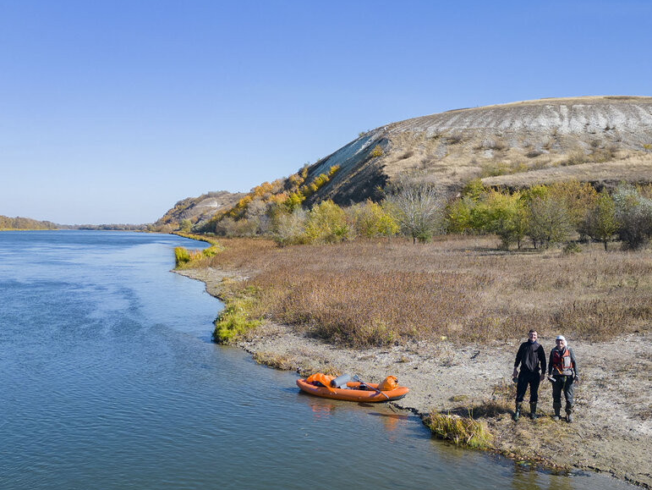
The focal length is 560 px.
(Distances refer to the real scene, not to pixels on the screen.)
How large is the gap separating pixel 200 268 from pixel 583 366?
1959 inches

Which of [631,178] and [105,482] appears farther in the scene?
[631,178]

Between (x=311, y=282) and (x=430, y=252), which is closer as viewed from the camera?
(x=311, y=282)

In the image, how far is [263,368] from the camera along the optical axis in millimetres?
21792

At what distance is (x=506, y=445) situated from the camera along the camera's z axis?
12.9 meters

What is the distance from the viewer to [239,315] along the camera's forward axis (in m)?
28.6

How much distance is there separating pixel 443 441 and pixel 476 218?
51.5 m

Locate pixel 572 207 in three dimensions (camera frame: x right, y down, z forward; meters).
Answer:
(25.49, -3.85, 56.32)

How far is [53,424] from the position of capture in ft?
53.2

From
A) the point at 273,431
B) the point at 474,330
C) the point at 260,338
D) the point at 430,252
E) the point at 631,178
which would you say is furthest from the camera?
the point at 631,178

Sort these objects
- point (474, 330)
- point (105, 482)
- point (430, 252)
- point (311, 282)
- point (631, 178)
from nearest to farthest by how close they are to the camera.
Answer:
point (105, 482), point (474, 330), point (311, 282), point (430, 252), point (631, 178)

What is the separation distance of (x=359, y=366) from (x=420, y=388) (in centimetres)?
353

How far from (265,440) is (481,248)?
146ft

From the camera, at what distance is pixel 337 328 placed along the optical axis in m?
24.4

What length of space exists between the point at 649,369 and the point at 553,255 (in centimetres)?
3009

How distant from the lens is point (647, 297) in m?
25.1

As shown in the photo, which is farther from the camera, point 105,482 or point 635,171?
point 635,171

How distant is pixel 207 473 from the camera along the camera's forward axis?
41.3ft

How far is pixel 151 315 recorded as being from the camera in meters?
34.5

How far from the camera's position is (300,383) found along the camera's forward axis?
18500mm

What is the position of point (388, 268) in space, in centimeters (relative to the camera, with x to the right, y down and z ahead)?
(447, 172, 3940)

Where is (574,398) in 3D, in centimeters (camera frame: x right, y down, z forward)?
(697, 429, 1484)

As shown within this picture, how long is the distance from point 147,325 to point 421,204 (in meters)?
39.4
